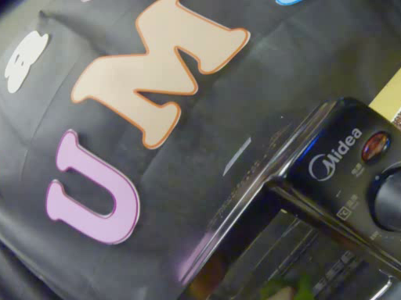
Tell me if the point at x=289, y=198 is nearer to the camera than 5 cm. (Y/N)
=> N
which one closer to camera, the point at x=204, y=125 or the toaster oven at x=353, y=200?
=> The toaster oven at x=353, y=200
Depth to the point at x=362, y=135, please.
=> 8.8 cm
How far does the point at x=94, y=194 lie from the point of view of this shot?
=> 66.7 cm
Tell me the distance from the viewpoint to the point at x=166, y=162.
=> 62.6 cm
checking depth order, the point at x=388, y=229 or the point at x=202, y=73 nearer the camera?
=> The point at x=388, y=229
